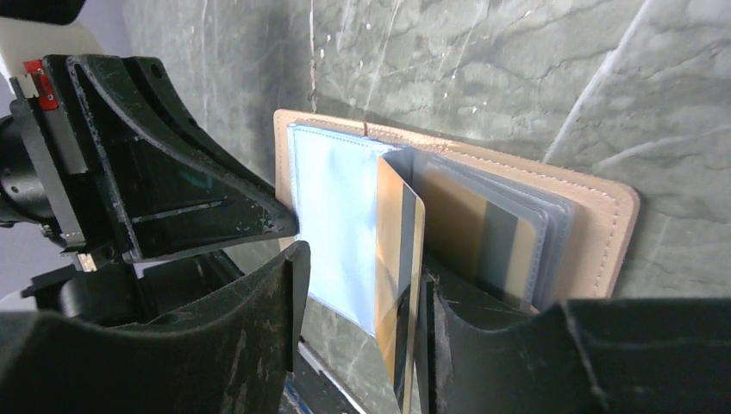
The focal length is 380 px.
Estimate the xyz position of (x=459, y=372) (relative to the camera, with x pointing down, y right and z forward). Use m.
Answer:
(0.030, 0.015, 0.066)

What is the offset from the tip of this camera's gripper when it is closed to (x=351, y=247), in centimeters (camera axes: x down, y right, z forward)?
(0.1, -0.4, 2.5)

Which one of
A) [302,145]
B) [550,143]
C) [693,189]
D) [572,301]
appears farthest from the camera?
[302,145]

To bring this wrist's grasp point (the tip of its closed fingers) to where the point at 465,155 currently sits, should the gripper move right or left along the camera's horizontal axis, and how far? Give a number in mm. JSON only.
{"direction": "right", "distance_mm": 36}

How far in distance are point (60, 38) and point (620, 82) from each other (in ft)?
0.76

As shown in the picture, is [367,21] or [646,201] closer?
[646,201]

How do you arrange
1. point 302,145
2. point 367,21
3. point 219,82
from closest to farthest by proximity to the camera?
point 367,21 → point 302,145 → point 219,82

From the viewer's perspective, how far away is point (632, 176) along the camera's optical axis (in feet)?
0.30

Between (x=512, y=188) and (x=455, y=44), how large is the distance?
0.167 feet

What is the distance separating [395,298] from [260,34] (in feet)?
0.58

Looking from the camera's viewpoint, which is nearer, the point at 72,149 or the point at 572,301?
the point at 572,301

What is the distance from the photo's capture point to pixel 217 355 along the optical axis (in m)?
0.07

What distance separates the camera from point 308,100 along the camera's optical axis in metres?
0.20

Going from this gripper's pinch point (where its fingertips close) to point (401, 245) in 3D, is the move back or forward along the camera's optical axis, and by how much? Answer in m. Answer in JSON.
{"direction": "back", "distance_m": 0.022}

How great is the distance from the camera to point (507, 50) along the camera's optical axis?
0.355 feet

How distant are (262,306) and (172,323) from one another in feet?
0.07

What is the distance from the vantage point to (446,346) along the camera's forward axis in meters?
0.08

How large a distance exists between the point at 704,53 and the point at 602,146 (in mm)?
26

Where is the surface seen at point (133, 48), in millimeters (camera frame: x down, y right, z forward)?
(-225, -344, 533)

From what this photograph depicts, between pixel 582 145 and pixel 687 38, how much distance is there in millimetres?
30

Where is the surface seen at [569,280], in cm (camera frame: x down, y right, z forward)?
(2.1, 5.5, 10.3)

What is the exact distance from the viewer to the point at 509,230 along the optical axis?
0.345ft

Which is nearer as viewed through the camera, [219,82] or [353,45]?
[353,45]

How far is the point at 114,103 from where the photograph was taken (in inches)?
6.43

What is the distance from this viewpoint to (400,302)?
0.13 metres

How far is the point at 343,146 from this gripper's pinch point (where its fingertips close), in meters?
0.04

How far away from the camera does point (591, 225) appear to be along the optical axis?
9.7 cm
